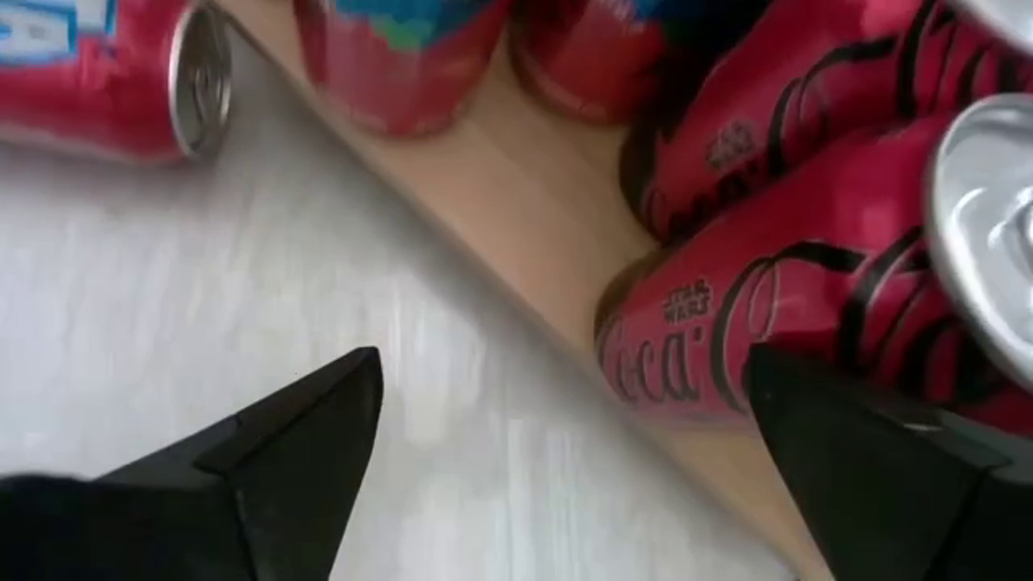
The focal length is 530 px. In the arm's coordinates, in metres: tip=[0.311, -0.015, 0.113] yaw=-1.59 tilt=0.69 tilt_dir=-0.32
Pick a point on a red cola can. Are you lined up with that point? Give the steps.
Red cola can: pixel (598, 49)
Where the gripper would land if lowered straight down: (466, 417)
Offset right in the picture ≈ 0.023 m
Offset up in the picture ≈ 0.111 m
Picture right, in the arm's axes = (cos(yaw), sin(yaw)) = (cos(-1.59), sin(-1.59)) = (-0.019, -1.000)
Picture up, in the arm's axes = (-sin(yaw), cos(yaw)) = (1.000, -0.019)
Move = offset right · picture right + offset up · picture up = 0.023 · (-0.019, -1.000) + 0.111 · (1.000, -0.019) = (0.111, -0.025) m
Goal = tip + move = (0.311, -0.015) + (0.111, -0.025) = (0.422, -0.040) m
Length of the move = √(0.111² + (-0.025)²) = 0.114 m
Lined up (within 0.02 m)? 0.114 ≥ 0.02, so no
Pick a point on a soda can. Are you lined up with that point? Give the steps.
Soda can: pixel (980, 176)
Where the gripper would land if lowered straight down: (466, 417)
Offset right in the picture ≈ 0.058 m
Offset up in the picture ≈ 0.031 m
Picture right, in the arm's axes = (cos(yaw), sin(yaw)) = (cos(-1.59), sin(-1.59)) = (-0.019, -1.000)
Picture up, in the arm's axes = (-sin(yaw), cos(yaw)) = (1.000, -0.019)
Move = offset right · picture right + offset up · picture up = 0.058 · (-0.019, -1.000) + 0.031 · (1.000, -0.019) = (0.030, -0.059) m
Goal = tip + move = (0.311, -0.015) + (0.030, -0.059) = (0.341, -0.074) m
Length of the move = √(0.030² + (-0.059)²) = 0.066 m
Lined up (within 0.02 m)? 0.066 ≥ 0.02, so no
